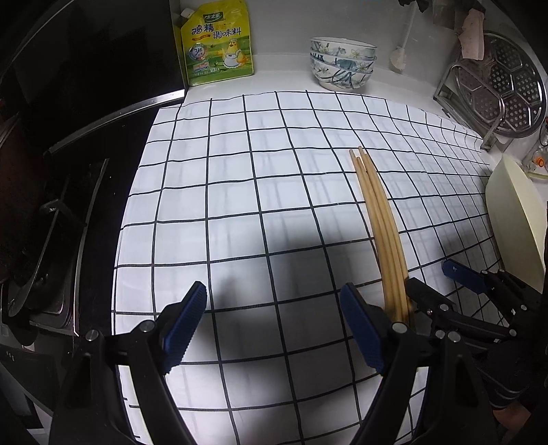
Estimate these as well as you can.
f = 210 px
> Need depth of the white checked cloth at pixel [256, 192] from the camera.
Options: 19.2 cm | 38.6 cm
19.2 cm
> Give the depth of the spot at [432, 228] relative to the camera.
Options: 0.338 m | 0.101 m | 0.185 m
0.185 m
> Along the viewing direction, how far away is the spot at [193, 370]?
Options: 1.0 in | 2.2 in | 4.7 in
4.7 in
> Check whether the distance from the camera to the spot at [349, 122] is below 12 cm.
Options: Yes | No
No
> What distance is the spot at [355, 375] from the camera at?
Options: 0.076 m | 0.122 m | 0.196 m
0.122 m
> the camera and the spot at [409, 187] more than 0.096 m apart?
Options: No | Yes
Yes
